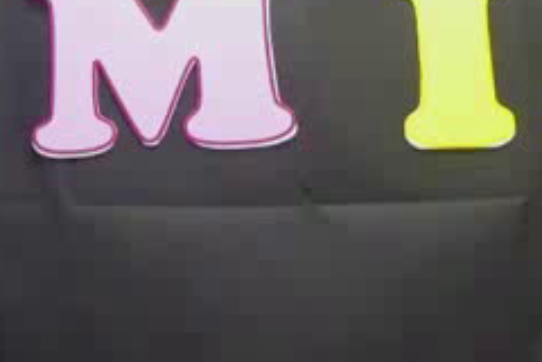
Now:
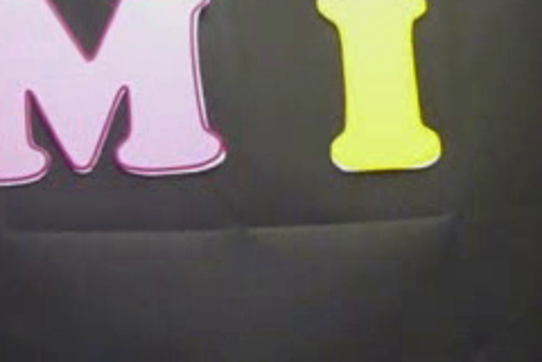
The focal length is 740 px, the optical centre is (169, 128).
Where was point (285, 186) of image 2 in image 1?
[357, 163]
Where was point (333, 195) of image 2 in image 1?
[405, 173]
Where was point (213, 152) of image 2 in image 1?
[284, 126]
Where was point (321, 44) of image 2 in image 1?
[395, 17]
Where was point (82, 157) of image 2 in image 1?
[150, 129]
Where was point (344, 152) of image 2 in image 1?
[417, 129]
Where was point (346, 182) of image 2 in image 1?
[419, 159]
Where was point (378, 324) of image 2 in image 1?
[447, 307]
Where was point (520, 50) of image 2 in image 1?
out of view
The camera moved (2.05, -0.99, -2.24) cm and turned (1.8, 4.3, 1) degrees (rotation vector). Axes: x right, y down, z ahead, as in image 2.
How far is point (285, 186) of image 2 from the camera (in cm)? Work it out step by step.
Same point in image 1: (357, 163)
Lens distortion: too large to triangulate
Estimated depth ≈ 97.5 cm
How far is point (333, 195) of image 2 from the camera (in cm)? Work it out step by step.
Same point in image 1: (405, 173)
Lens distortion: too large to triangulate
Estimated depth ≈ 97.5 cm
